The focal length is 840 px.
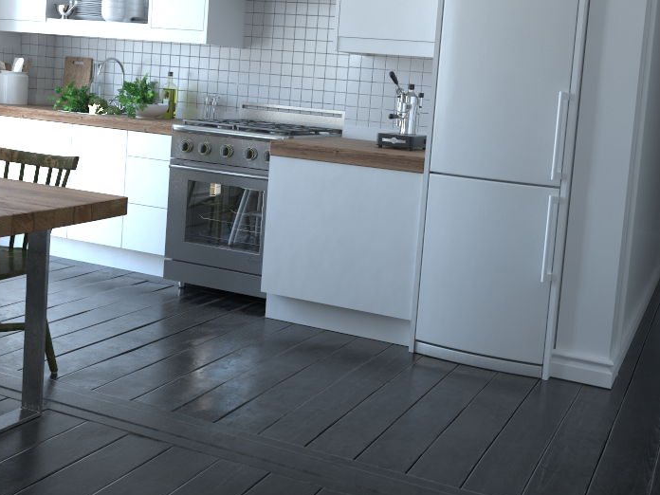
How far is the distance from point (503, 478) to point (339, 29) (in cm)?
234

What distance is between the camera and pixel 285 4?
4758 millimetres

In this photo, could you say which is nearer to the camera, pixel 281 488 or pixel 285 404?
pixel 281 488

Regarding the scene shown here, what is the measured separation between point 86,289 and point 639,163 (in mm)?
2830

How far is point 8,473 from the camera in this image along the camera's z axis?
8.21ft

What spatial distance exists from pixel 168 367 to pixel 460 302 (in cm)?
124

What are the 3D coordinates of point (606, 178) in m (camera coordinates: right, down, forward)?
(1.14, -0.28, 3.37)

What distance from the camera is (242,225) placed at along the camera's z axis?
14.2 ft

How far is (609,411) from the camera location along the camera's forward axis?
10.6ft

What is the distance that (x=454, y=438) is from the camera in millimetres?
2903

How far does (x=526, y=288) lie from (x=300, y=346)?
3.36 feet

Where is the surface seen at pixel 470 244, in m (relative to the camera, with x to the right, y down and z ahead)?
(0.60, -0.01, 3.57)

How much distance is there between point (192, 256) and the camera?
4.48m

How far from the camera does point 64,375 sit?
10.7ft

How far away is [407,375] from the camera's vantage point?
3496 millimetres

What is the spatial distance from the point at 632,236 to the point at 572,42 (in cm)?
88

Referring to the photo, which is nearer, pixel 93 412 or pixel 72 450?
pixel 72 450

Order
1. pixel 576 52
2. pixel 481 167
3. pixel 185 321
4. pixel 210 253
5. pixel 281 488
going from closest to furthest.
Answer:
pixel 281 488 → pixel 576 52 → pixel 481 167 → pixel 185 321 → pixel 210 253

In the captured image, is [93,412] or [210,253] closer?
[93,412]

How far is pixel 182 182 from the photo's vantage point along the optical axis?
4.44 metres

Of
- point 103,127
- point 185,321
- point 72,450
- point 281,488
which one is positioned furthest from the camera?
point 103,127

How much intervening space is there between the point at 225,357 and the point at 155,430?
761 millimetres

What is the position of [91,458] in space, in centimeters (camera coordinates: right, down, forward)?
(-70, 62, 262)
